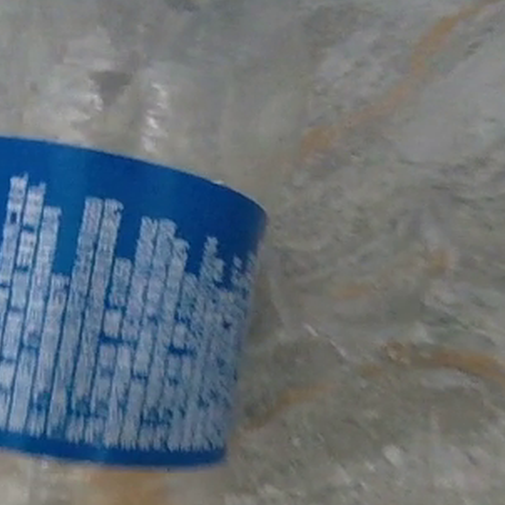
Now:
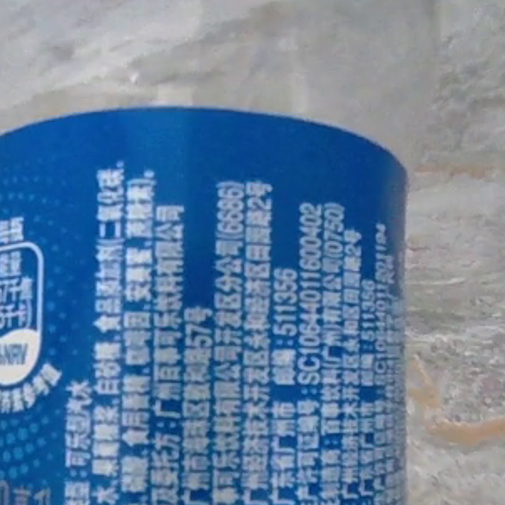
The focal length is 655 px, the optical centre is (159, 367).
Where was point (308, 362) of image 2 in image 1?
moved
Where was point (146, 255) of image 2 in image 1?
moved
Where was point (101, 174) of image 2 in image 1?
moved
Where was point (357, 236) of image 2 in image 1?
moved
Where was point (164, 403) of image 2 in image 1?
moved
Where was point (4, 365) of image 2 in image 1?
moved
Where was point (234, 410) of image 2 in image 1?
moved
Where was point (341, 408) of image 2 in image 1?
moved
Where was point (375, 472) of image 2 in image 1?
moved
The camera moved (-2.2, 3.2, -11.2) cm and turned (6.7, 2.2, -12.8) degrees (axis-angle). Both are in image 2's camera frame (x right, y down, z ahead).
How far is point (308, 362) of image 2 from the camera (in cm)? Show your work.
Match in image 1: it moved, so can't triangulate
Depth by eye ~ 6.7 cm
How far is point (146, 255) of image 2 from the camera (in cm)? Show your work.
Match in image 1: it moved, so can't triangulate
Depth by eye ~ 6.5 cm
